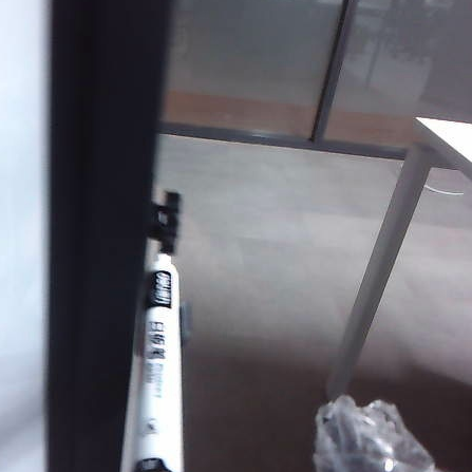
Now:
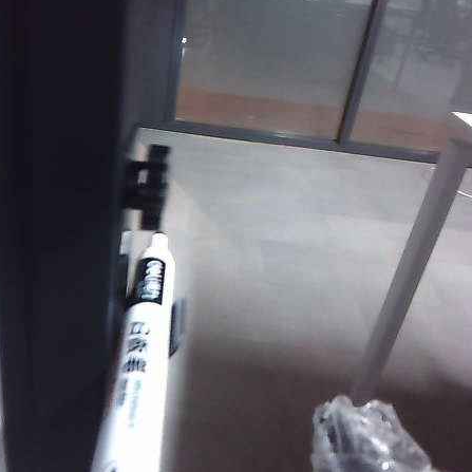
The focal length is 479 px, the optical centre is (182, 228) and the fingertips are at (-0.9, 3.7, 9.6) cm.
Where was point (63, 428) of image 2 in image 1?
[99, 403]
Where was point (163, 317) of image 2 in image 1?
[173, 318]
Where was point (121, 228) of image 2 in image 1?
[147, 253]
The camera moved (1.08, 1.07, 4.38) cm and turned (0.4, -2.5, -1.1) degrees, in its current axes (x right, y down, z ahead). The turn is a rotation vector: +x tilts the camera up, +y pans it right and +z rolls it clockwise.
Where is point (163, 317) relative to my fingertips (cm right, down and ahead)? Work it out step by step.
Same point in image 1: (173, 318)
Lens distortion: small
With the camera's turn undone = (173, 318) rotated by (-0.4, 2.5, 1.1) degrees = (192, 321)
Parallax in x = 192 − 163 = 29 px
Pixels from centre = 192 − 182 = 10 px
Depth = (focal length × move right − pixels from centre × move ahead) ÷ parallax = (479 × 1.08 − 10 × 4.38) ÷ 29 = (517.32 − 43.8) ÷ 29 = 473.52 ÷ 29 = 16.3 cm
Right of the camera = (x − centre x) × depth ÷ focal length = (163 − 182) × 16.3 ÷ 479 = -0.6 cm
Down from the camera = (y − centre y) × depth ÷ focal length = (317 − 228) × 16.3 ÷ 479 = 3.0 cm
Offset = (right, down, depth) − fingertips = (-0.6, 3.0, 16.3) − (-0.9, 3.7, 9.6) = (0.3, -0.7, 6.7) cm
Would closing now pinch that exact spot? no
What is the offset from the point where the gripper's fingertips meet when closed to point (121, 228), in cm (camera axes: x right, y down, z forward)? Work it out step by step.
Same point in image 1: (147, 253)
Lens distortion: small
With the camera's turn undone = (147, 253) rotated by (-0.4, 2.5, 1.1) degrees = (167, 256)
Parallax in x = 167 − 121 = 46 px
Pixels from centre = 167 − 182 = -15 px
Depth = (focal length × move right − pixels from centre × move ahead) ÷ parallax = (479 × 1.08 − (-15) × 4.38) ÷ 46 = (517.32 − (-65.7)) ÷ 46 = 583.02 ÷ 46 = 12.7 cm
Right of the camera = (x − centre x) × depth ÷ focal length = (121 − 182) × 12.7 ÷ 479 = -1.6 cm
Down from the camera = (y − centre y) × depth ÷ focal length = (228 − 228) × 12.7 ÷ 479 = 0.0 cm
Offset = (right, down, depth) − fingertips = (-1.6, 0.0, 12.7) − (-0.9, 3.7, 9.6) = (-0.7, -3.7, 3.1) cm
Would closing now pinch that exact spot? no
